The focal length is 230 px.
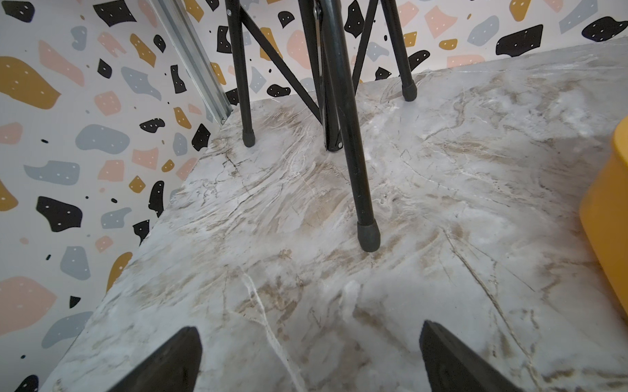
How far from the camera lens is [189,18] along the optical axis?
40.5 centimetres

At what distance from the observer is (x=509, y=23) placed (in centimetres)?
35.1

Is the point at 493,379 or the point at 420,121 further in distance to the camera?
the point at 420,121

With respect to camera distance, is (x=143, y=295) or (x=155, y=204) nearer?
(x=143, y=295)

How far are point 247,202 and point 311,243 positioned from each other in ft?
0.331

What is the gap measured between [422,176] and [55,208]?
0.395 metres

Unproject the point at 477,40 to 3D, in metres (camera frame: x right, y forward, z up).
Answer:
(0.252, 0.369, 0.225)

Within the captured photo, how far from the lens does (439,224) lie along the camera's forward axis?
197mm

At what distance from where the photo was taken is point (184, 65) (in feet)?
1.386

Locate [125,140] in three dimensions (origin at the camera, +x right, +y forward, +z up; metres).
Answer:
(-0.265, 0.323, 0.073)

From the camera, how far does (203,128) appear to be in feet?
1.527

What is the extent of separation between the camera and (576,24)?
0.339m

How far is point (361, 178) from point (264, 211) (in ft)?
0.413

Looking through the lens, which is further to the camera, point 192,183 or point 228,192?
point 192,183

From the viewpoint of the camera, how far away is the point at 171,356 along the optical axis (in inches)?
2.89

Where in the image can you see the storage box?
[618, 212]

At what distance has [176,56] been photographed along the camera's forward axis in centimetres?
40.9

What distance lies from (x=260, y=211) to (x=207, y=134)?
305 mm
